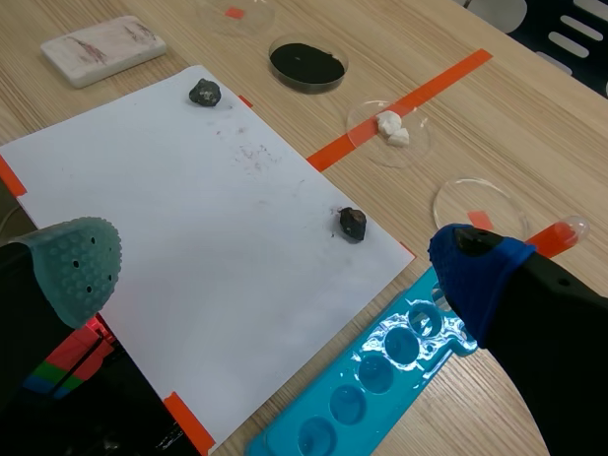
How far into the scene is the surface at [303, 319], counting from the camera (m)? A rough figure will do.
I'd say 0.29 meters.
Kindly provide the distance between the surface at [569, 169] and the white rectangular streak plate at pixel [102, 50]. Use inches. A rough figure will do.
roughly 20 inches
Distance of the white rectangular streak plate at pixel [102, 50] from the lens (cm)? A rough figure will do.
About 38 centimeters.
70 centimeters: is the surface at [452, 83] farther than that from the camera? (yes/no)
no
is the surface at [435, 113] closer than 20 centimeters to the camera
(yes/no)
no
